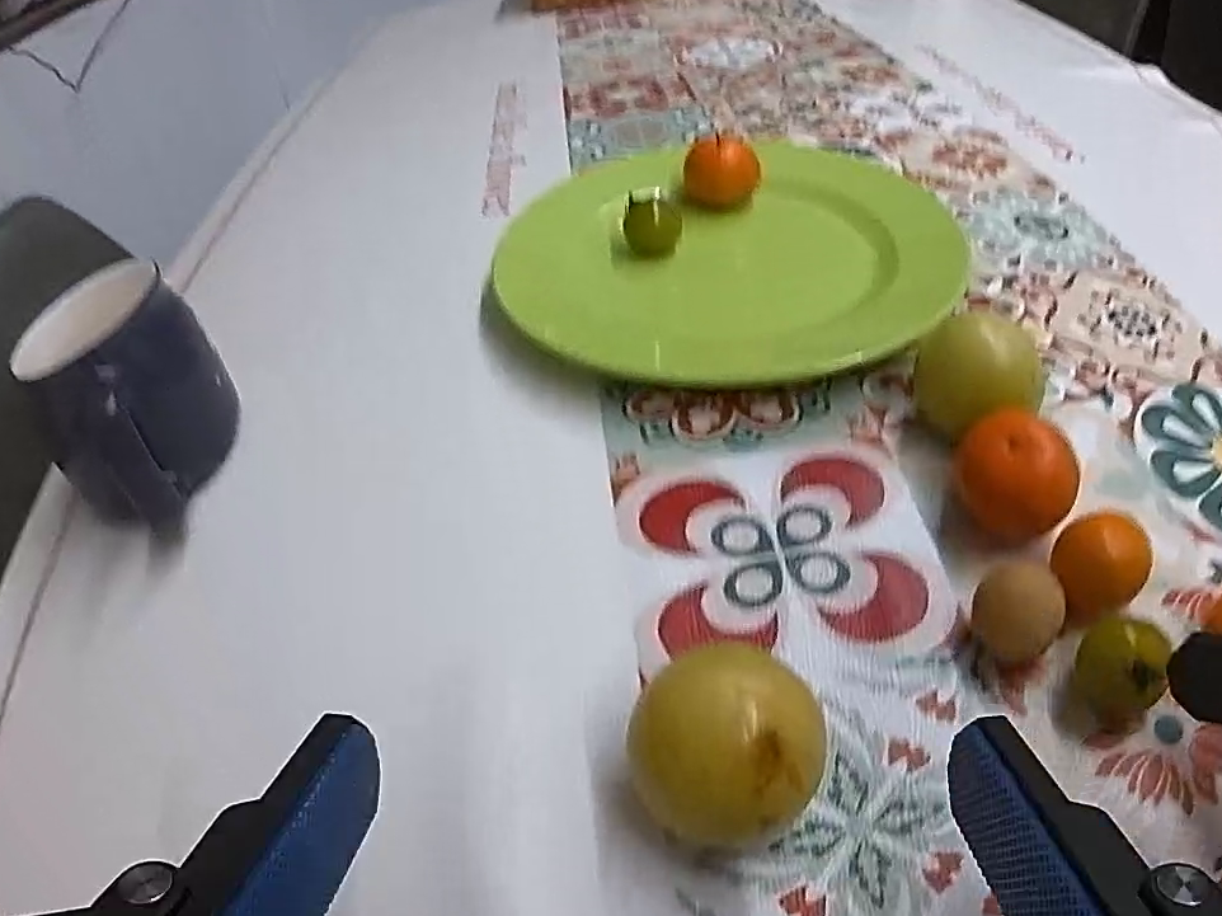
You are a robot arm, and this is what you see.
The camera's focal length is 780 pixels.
Input: If the dark blue mug had to be moved to sit on the centre marker, should it go right or left?
(A) right
(B) left
Output: A
Input: To give the large yellow-green fruit at 724,728 more sideways clearance from the dark blue mug, which way should the large yellow-green fruit at 724,728 be slid in the image, right or left?
(A) left
(B) right
Output: B
Input: To reach the green plate at 845,258 from the image centre, should the gripper move away from or towards the image's left edge?
(A) away from
(B) towards
Output: A
